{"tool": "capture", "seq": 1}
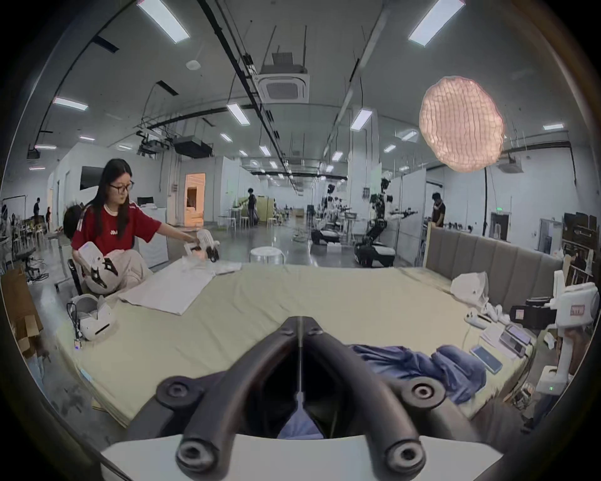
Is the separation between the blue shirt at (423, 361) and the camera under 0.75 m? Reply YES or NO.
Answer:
YES
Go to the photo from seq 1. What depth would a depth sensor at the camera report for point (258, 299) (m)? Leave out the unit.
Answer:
0.74
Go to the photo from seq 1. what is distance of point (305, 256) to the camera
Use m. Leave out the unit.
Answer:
3.54
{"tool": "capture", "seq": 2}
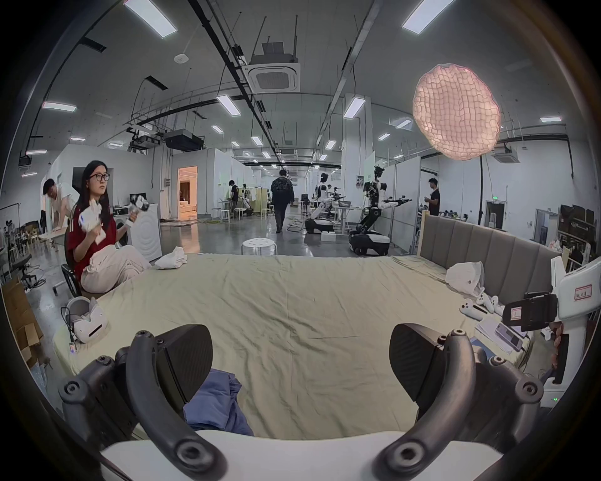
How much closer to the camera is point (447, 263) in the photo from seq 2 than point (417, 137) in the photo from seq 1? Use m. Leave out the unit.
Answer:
4.99
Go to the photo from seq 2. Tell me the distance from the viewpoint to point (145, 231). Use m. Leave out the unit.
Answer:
1.88
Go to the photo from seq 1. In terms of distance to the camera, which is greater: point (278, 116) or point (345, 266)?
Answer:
point (278, 116)
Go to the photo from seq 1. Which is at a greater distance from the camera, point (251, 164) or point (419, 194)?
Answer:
point (251, 164)
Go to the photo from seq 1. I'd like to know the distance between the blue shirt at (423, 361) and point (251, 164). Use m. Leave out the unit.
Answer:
8.72
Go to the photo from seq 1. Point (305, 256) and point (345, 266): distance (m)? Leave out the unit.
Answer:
0.92
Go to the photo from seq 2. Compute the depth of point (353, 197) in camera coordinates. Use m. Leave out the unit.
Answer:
5.93
